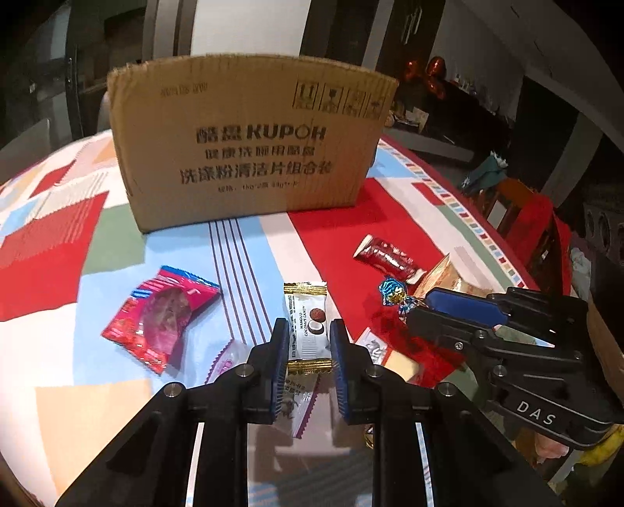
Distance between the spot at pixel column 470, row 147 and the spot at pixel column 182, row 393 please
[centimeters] 397.5 centimeters.
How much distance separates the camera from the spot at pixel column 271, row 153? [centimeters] 17.8 centimeters.
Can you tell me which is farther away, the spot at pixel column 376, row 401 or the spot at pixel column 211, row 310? The spot at pixel column 211, row 310.
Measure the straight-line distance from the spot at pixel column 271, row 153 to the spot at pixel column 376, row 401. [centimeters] 18.2 centimeters.
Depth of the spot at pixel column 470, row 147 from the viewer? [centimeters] 263.7 centimeters.
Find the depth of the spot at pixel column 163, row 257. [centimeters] 17.8 centimeters.
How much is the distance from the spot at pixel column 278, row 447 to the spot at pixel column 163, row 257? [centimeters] 16.9 centimeters.
